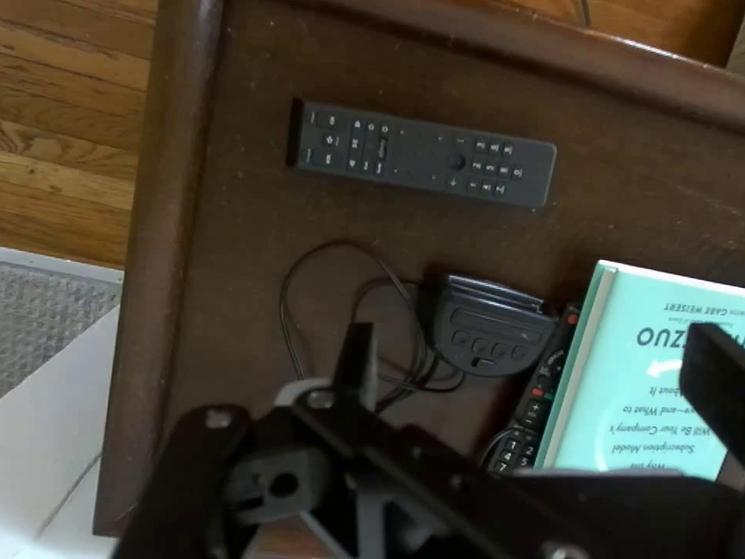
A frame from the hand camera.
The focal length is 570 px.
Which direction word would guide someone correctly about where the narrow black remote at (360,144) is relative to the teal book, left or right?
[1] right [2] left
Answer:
2
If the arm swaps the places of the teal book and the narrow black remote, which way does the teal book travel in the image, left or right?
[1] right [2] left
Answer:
2
